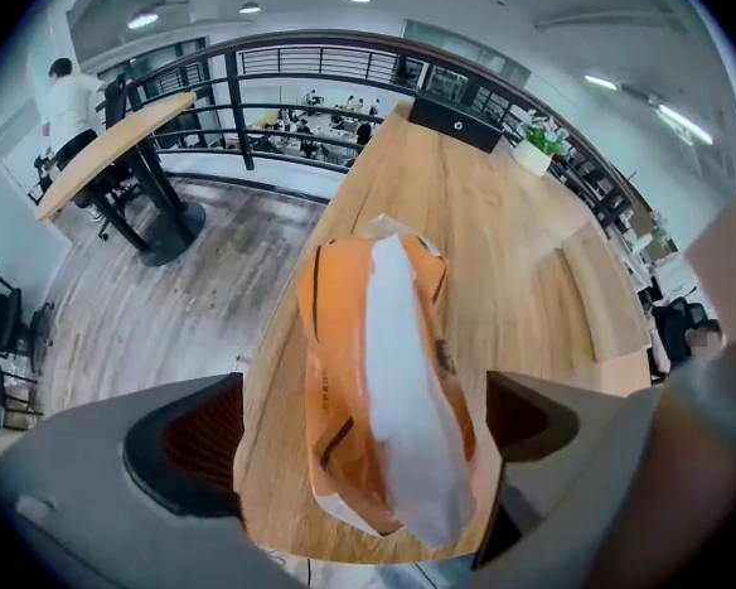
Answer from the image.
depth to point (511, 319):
183 mm
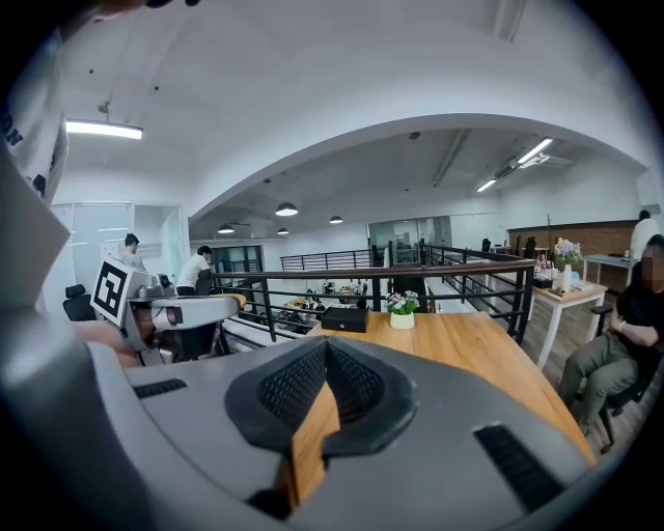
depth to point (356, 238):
7063 mm
